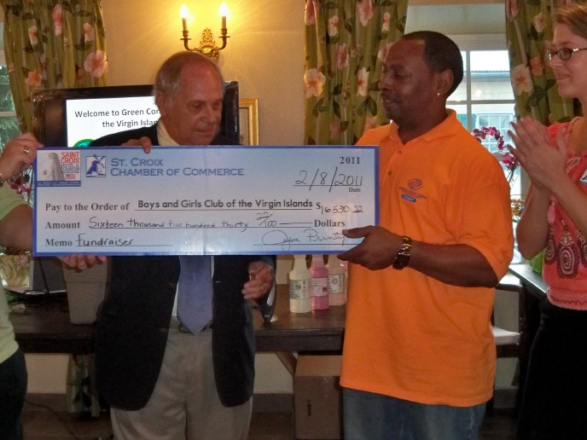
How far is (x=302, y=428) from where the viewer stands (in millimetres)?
3737

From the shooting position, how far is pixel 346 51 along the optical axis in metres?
4.31

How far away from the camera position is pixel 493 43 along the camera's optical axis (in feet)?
15.8

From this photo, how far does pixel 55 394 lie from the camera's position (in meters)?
4.75

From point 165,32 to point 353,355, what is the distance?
310 centimetres

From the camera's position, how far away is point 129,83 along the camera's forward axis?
4521mm

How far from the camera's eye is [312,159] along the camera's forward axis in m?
1.90

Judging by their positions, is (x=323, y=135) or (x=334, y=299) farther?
(x=323, y=135)

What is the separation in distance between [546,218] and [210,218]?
2.70 feet

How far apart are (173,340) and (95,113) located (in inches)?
90.4

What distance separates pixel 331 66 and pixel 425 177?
266 cm

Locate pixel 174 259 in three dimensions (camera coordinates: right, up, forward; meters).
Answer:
(-0.30, -0.10, 1.93)

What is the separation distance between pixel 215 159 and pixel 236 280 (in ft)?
1.08

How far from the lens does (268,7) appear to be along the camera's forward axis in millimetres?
4429

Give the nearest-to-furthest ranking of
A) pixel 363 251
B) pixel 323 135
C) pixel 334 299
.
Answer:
pixel 363 251 < pixel 334 299 < pixel 323 135

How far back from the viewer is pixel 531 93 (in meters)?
4.34

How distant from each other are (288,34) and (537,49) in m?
1.39

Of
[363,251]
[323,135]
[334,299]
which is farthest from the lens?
[323,135]

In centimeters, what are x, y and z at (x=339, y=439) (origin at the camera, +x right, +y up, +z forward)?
(23, -108, 376)

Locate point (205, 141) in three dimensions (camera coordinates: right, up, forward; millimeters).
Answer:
(-232, 207, 1986)

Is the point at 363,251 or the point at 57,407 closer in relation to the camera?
the point at 363,251

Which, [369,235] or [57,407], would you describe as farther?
[57,407]

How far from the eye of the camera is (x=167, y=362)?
1923 millimetres
